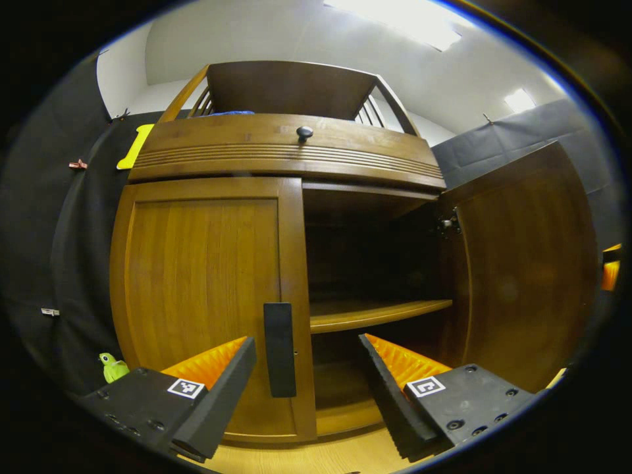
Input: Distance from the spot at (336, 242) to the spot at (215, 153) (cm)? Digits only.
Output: 48.1
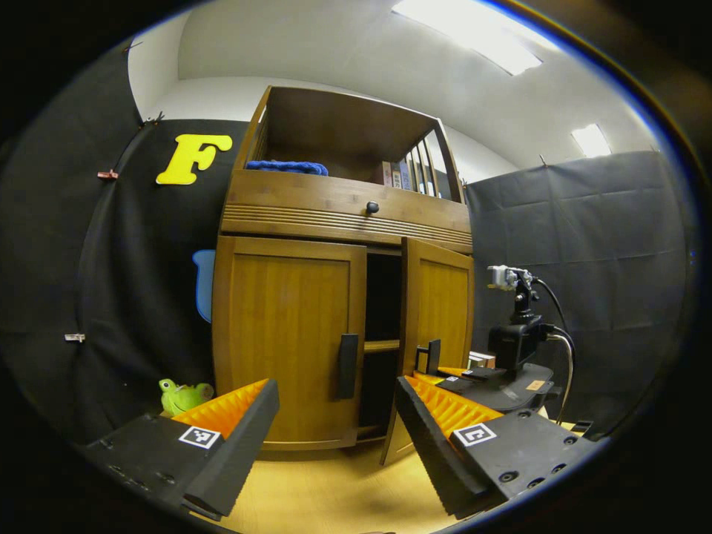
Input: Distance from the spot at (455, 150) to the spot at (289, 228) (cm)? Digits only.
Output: 223.1
